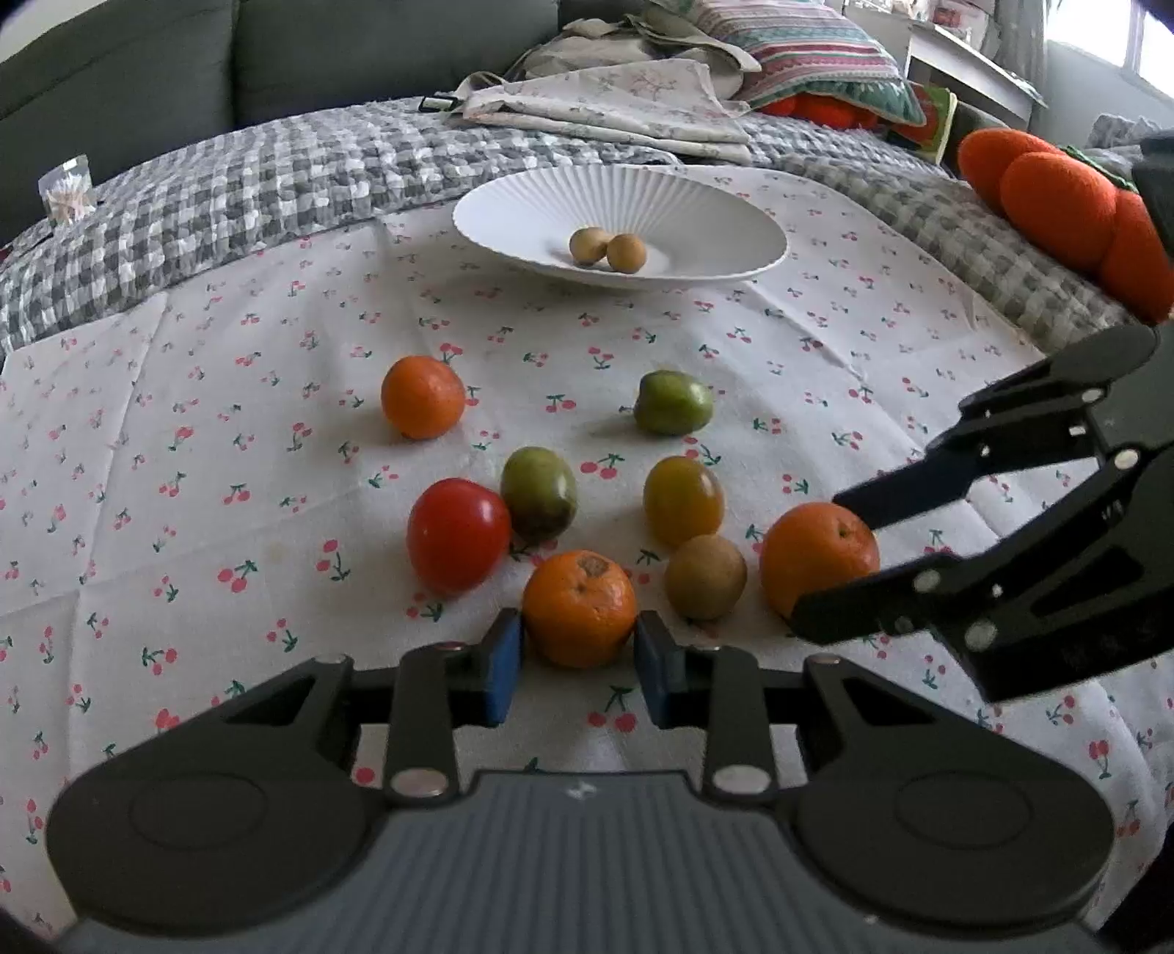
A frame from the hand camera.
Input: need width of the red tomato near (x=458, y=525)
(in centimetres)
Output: 3.2 centimeters
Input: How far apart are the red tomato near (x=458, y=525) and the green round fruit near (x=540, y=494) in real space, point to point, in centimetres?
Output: 3.3 centimeters
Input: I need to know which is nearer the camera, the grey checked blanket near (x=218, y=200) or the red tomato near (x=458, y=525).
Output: The red tomato
